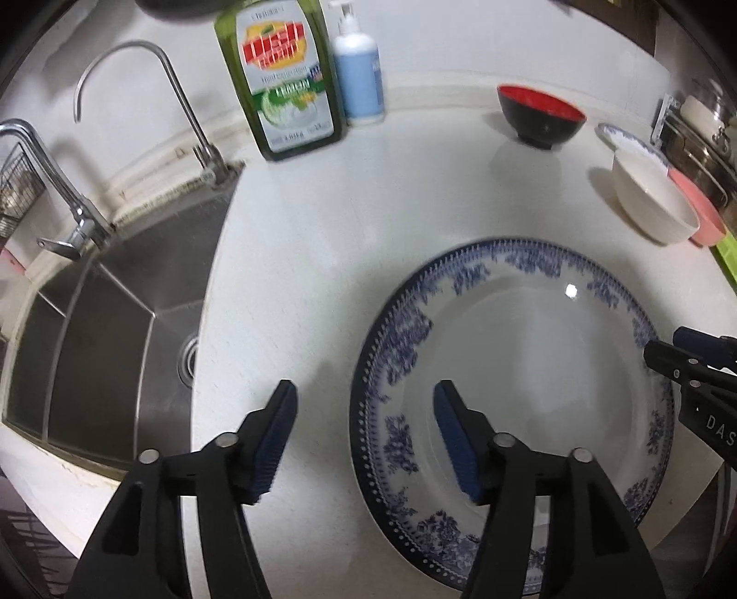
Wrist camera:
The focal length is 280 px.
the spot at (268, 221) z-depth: 9.3 inches
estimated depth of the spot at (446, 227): 8.0 inches
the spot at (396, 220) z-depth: 8.4 inches
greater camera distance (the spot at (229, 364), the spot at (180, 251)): the spot at (180, 251)
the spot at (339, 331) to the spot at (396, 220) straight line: 4.0 inches
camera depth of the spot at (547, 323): 6.0 inches
